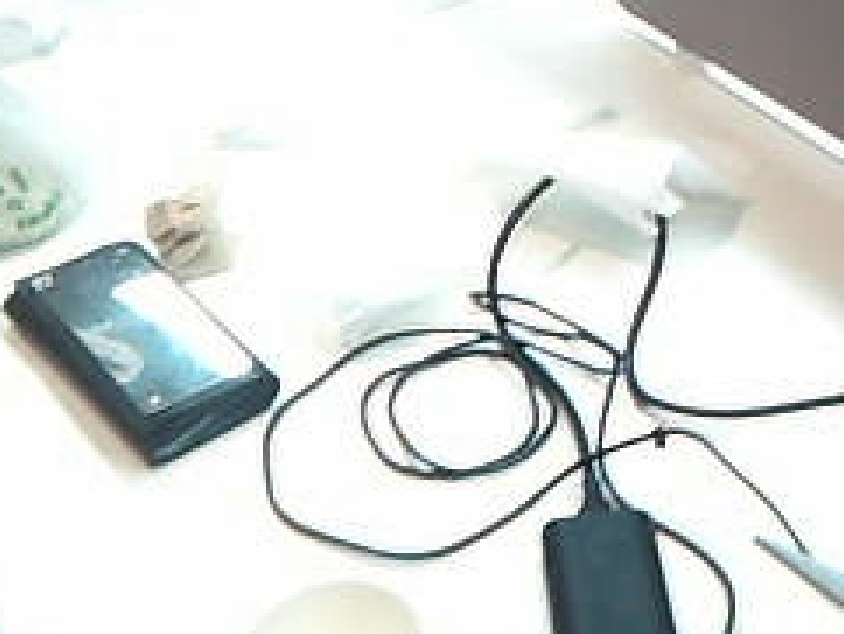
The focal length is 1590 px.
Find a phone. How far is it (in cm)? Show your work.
Pixel: (169, 380)
Endpoints: (88, 395), (192, 297)
Span in the image = √((192 − 88)² + (395 − 297)²) = 143 px
Real span ≈ 8.0 cm
Distance = focal length × real span / span in the image = 1590 × 8.0 / 143 = 89.0 cm
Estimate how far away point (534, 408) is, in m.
0.85
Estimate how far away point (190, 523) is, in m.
0.79
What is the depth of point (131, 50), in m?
1.21
